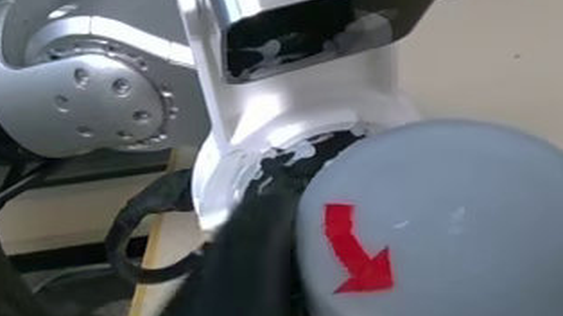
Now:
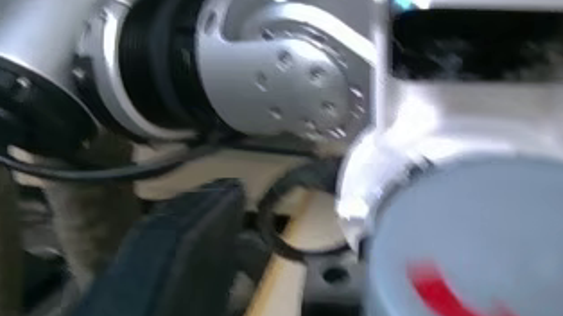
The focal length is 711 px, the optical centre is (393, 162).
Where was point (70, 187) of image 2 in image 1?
out of view
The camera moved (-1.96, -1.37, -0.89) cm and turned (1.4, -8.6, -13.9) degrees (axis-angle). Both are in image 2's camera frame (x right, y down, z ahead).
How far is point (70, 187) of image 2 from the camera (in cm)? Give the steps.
Same point in image 1: out of view, so can't triangulate
Depth ≈ 86.0 cm
